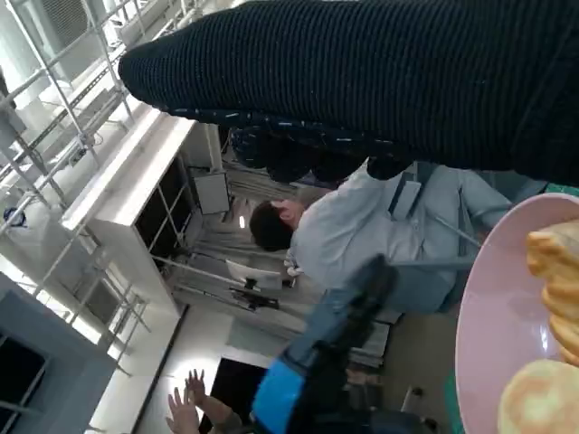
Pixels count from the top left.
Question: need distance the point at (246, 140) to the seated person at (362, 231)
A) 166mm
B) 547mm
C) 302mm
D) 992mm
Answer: D) 992mm

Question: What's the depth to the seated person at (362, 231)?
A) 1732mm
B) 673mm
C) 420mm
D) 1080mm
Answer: D) 1080mm

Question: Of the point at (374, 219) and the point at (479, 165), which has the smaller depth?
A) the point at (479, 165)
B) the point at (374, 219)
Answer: A) the point at (479, 165)

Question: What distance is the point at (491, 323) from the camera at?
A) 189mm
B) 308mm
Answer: B) 308mm

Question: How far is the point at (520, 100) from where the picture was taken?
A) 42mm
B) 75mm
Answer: B) 75mm

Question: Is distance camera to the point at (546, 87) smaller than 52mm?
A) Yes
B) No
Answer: B) No

